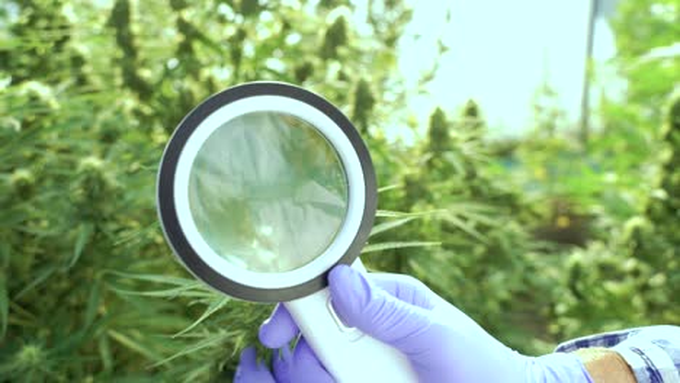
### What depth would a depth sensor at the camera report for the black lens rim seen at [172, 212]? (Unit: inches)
23.4

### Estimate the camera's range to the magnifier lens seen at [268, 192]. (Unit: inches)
24.9

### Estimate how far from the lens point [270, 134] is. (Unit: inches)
25.0

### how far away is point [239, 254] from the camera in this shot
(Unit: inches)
24.3

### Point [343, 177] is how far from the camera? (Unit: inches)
25.0

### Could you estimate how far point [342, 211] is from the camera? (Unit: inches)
25.0

